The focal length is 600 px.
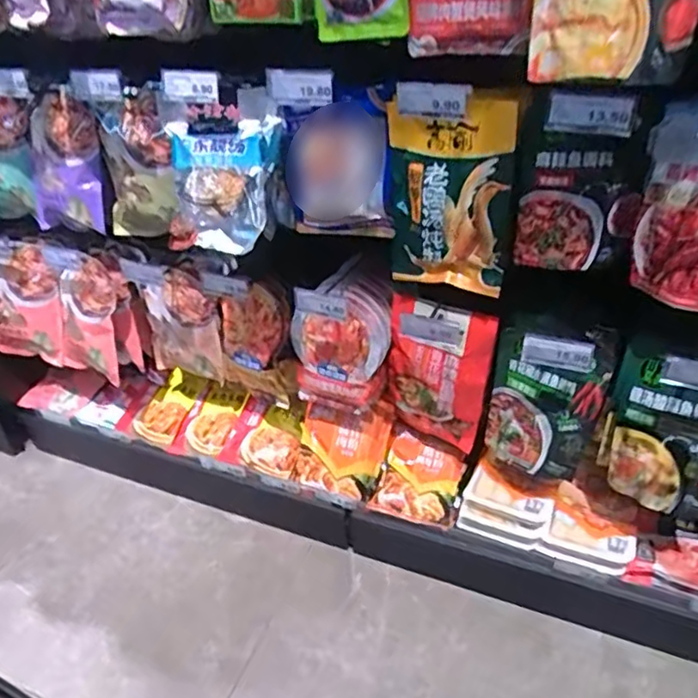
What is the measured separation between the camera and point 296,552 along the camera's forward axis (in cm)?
128.9

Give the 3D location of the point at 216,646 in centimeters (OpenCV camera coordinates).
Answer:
(-25.0, 56.0, 113.0)

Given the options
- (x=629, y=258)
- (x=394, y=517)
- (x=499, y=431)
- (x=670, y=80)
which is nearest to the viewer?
(x=670, y=80)

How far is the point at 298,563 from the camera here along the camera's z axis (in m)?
1.271

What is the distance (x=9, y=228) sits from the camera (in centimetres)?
128.1

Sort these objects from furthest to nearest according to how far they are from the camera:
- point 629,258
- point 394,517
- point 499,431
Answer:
point 394,517, point 499,431, point 629,258

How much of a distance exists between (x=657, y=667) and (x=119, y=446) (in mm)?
1199

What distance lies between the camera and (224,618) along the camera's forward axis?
3.863 feet

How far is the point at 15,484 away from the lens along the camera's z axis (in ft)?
4.975

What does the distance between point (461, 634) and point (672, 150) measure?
885mm

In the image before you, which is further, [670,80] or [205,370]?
[205,370]

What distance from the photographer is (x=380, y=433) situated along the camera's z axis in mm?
1248

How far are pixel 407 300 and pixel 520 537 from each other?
0.477 meters

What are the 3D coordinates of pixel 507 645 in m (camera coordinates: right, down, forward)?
(0.289, 0.541, 1.093)

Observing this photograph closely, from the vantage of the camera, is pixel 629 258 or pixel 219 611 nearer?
pixel 629 258

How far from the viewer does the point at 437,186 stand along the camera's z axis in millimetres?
902

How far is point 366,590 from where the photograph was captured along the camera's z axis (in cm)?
121.2

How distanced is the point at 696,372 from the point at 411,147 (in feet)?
1.686

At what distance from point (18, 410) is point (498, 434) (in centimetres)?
118.4

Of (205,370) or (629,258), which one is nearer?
(629,258)

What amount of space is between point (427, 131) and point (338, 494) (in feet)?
2.378

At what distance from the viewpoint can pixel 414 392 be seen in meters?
1.172

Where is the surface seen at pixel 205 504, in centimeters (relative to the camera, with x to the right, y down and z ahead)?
(-33.8, 36.6, 141.7)
